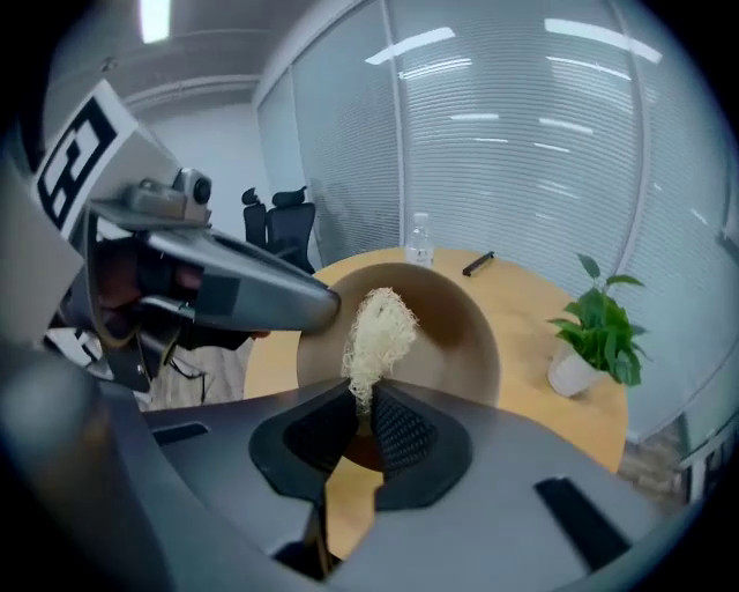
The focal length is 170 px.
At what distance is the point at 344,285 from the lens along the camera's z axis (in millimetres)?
109

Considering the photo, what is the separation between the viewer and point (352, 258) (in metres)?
0.746

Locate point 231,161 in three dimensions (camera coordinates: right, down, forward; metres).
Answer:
(-1.974, -1.869, 1.734)

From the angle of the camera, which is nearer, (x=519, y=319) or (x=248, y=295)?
(x=248, y=295)

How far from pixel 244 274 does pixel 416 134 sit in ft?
3.482

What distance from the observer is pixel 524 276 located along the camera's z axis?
1.757 feet

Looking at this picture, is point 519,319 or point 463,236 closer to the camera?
point 519,319

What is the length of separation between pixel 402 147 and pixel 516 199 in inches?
24.84

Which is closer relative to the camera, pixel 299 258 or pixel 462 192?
pixel 462 192

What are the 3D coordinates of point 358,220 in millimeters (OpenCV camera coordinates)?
(-87, -555, 1286)

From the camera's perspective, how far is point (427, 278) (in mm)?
92

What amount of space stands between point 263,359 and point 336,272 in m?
0.398

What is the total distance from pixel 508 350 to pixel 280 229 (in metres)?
1.592

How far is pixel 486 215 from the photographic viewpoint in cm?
66.5

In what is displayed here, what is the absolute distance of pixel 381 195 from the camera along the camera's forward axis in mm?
1039

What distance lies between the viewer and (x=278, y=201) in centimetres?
122.7

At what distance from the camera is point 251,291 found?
0.217 ft

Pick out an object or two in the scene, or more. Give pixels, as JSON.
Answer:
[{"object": "bowl", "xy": [462, 328]}]
